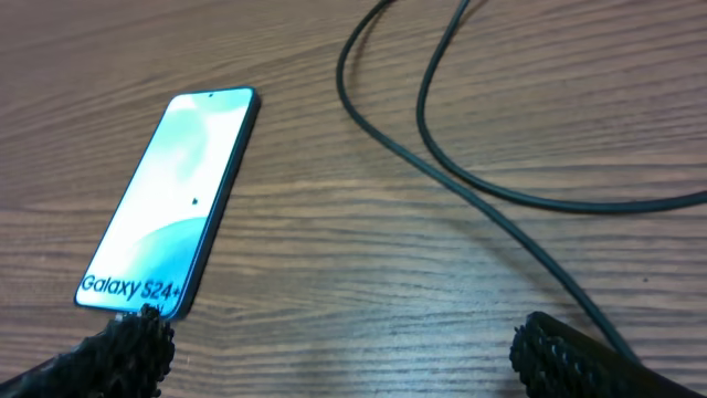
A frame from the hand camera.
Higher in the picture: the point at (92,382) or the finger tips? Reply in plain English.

The finger tips are higher in the picture.

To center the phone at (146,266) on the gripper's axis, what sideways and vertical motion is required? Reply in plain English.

To center the phone at (146,266) on the tool axis, the gripper moves 11.4 cm to the left and 4.6 cm down.

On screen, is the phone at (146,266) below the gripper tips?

No.

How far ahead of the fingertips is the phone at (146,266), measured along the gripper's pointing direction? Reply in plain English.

The approach depth from the fingertips to the phone at (146,266) is about 9.2 cm.

